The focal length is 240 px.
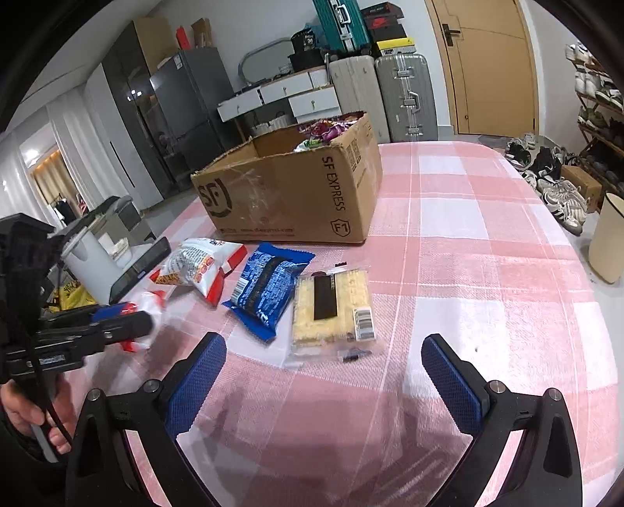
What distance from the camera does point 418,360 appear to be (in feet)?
0.464

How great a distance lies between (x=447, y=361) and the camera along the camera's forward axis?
0.082 metres

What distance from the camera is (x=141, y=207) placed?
2.672 m

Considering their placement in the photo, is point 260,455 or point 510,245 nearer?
point 260,455

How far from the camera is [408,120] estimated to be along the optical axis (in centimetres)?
132.3

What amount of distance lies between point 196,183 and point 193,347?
188 millimetres

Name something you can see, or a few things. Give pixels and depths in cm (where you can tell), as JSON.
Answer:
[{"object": "cream bin", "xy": [608, 238]}, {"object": "white cup", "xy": [88, 265]}, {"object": "crackers", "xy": [332, 308], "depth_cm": 17.1}]

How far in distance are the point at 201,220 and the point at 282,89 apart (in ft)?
5.031

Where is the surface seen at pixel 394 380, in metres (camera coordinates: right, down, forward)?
(0.046, 0.070, 0.137)

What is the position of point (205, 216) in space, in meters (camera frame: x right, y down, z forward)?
(-0.232, -0.106, 0.423)

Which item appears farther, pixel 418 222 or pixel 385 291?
pixel 418 222

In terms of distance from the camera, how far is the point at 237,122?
1.671 metres

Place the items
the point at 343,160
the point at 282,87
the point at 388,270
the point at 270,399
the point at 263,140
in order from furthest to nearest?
the point at 282,87, the point at 263,140, the point at 388,270, the point at 343,160, the point at 270,399

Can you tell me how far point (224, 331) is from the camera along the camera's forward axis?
0.669ft

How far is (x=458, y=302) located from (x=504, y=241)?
9.4 cm

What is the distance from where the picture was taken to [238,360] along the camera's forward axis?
0.586 ft

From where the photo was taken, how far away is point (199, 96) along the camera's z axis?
4.691 feet

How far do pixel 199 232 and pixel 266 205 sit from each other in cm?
21.7
